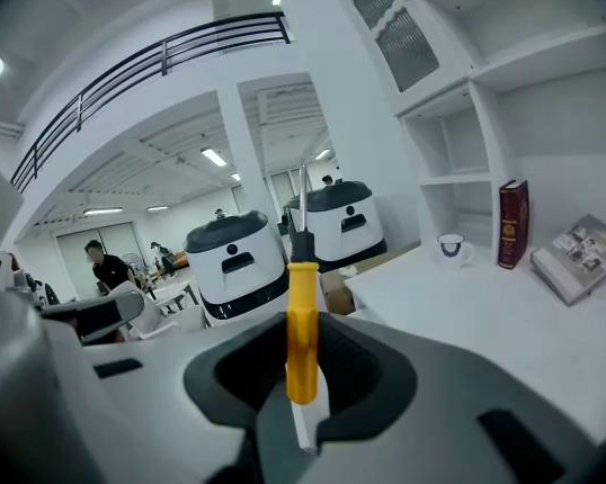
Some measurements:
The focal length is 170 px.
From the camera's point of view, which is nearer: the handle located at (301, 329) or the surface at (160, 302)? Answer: handle located at (301, 329)
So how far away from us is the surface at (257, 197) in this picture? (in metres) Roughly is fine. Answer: 1.6
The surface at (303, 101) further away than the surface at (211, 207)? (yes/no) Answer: no
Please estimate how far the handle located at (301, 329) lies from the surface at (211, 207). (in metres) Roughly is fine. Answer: 5.5
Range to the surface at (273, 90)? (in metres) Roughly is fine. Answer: 1.7
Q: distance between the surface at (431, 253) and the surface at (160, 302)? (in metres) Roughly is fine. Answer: 2.3
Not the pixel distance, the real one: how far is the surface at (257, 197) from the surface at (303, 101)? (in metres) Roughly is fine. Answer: 2.1
